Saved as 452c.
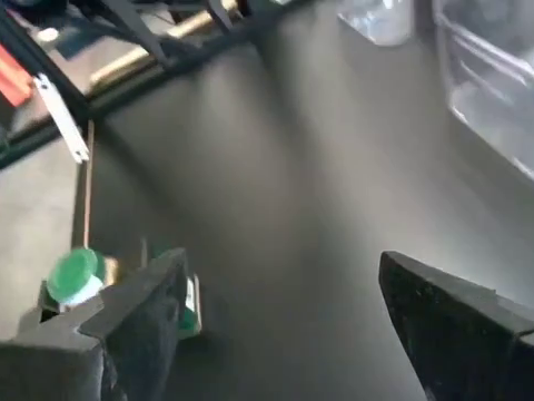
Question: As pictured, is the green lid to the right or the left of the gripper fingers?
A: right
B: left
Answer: B

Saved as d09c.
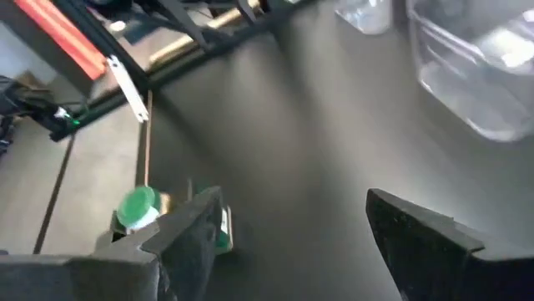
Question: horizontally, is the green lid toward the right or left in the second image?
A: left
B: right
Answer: A

